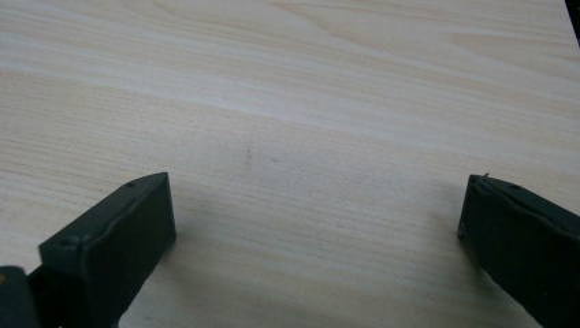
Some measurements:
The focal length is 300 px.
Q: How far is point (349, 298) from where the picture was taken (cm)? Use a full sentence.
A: The z-distance from the camera to point (349, 298) is 9 centimeters.
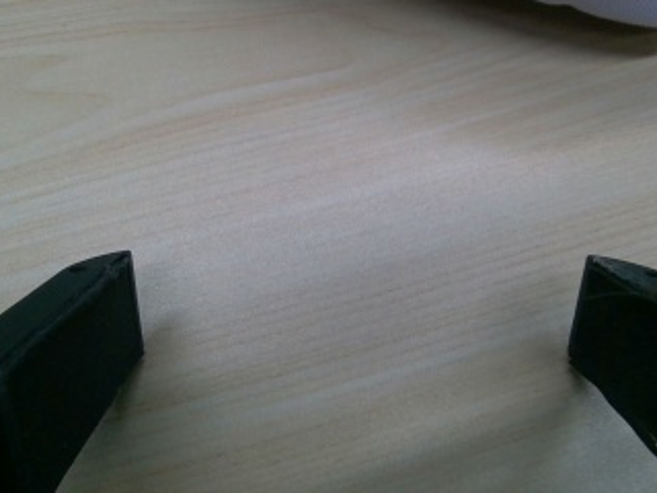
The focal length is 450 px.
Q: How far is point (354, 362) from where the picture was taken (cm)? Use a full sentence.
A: The z-distance from the camera to point (354, 362) is 10 centimeters.
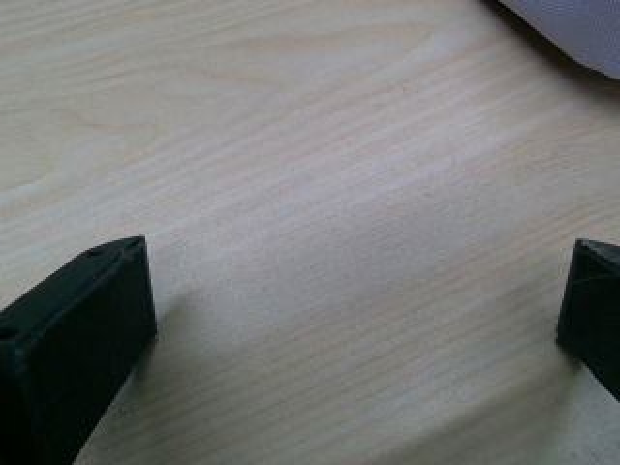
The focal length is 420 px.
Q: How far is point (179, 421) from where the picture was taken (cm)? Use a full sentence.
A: The z-distance from the camera to point (179, 421) is 9 centimeters.
